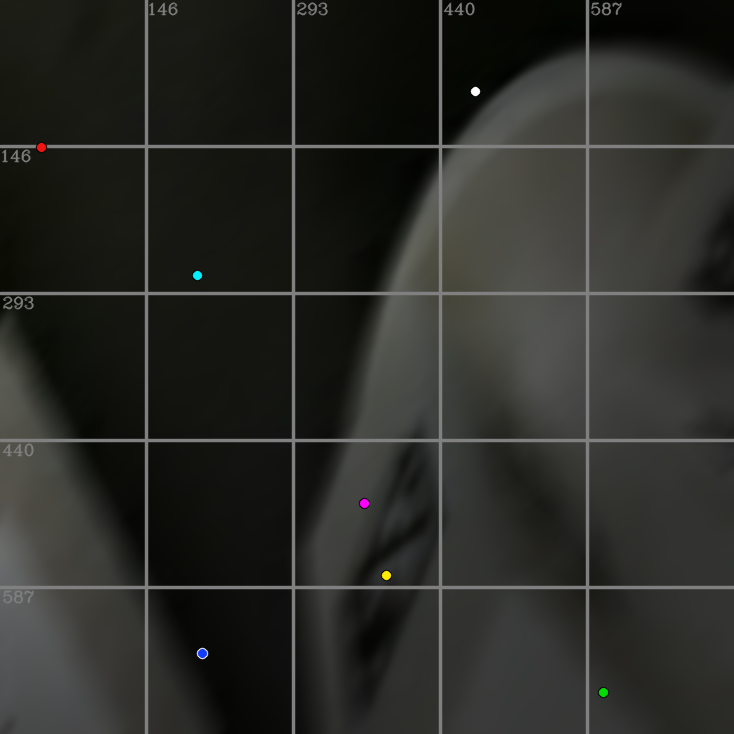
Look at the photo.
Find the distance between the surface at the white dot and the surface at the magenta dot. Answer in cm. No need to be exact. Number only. 7
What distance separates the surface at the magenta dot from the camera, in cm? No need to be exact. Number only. 14
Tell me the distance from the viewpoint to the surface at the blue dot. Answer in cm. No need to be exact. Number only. 21
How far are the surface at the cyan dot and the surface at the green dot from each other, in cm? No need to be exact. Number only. 13
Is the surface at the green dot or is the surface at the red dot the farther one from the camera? surface at the red dot
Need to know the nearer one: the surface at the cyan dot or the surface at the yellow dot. surface at the yellow dot
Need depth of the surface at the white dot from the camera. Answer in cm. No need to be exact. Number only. 19
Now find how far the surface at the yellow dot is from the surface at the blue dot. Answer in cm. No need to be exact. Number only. 10
